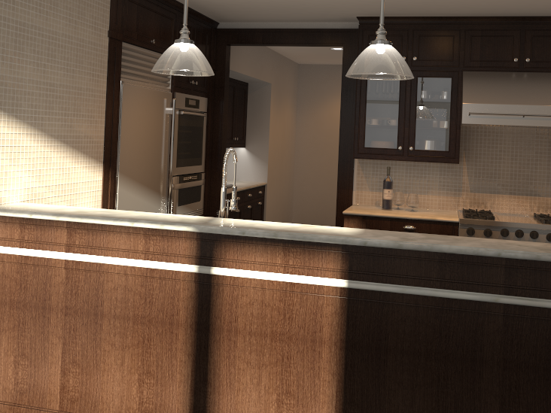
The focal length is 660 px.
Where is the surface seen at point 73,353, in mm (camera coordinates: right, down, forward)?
(-968, 697, 3280)

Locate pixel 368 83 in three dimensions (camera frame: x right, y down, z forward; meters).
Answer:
(0.82, -1.08, 5.77)

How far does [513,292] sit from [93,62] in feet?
9.43

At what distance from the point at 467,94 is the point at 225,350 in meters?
3.29

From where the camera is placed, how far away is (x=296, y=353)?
3.00 metres

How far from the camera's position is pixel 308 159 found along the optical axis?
985cm

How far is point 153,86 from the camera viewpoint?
201 inches

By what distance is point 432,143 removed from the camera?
568 cm

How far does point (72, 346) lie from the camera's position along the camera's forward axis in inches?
129

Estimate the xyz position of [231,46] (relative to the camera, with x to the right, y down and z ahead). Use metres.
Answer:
(-0.45, -1.64, 6.67)

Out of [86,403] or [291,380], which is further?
[86,403]

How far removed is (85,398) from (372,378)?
1.37 meters

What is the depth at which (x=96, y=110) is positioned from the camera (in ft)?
14.1

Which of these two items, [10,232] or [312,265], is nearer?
[312,265]

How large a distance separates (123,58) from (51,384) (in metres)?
2.30

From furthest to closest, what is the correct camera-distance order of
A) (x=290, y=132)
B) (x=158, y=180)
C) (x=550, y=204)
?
1. (x=290, y=132)
2. (x=550, y=204)
3. (x=158, y=180)

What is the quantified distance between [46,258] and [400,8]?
3467 mm

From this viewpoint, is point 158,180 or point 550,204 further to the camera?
point 550,204

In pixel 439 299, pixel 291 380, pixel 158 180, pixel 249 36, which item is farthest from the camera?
pixel 249 36

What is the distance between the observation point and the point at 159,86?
17.3 feet

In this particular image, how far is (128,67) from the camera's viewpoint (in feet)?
15.5

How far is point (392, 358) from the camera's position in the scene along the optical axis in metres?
2.90

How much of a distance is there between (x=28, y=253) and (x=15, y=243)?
98 mm
